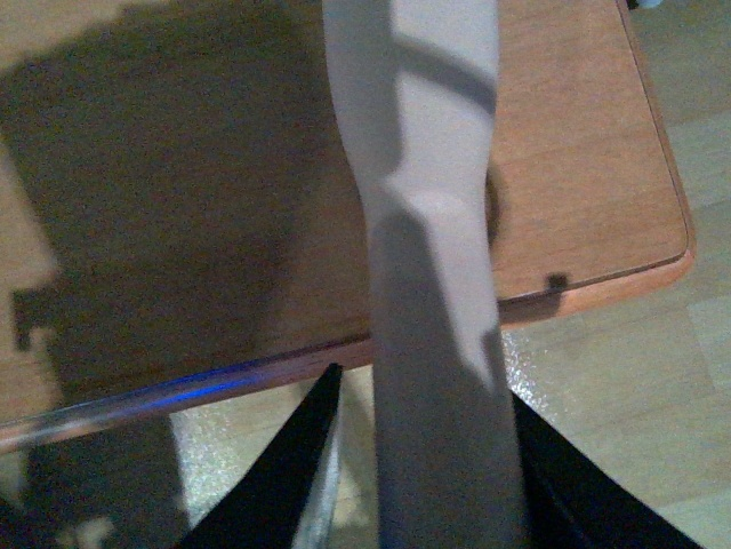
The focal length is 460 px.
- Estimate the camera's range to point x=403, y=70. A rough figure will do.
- ~90 millimetres
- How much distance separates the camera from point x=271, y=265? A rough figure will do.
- ~142 millimetres
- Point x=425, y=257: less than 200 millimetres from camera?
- yes
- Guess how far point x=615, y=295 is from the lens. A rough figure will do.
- ~137 millimetres
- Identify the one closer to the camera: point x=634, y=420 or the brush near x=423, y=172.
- the brush near x=423, y=172
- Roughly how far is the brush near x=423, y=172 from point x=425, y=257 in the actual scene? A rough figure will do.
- ~18 millimetres
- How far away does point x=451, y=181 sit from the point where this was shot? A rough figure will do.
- ~89 millimetres
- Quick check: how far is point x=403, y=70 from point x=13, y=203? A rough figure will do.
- ~138 millimetres
